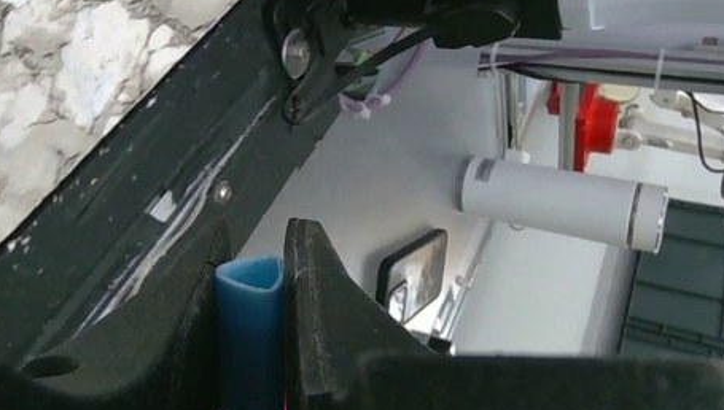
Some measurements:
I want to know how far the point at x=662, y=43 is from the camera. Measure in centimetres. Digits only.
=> 72
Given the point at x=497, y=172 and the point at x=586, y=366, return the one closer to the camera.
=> point at x=586, y=366
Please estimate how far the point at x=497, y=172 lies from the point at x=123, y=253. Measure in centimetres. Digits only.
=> 54
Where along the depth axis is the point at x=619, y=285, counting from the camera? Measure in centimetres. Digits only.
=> 257
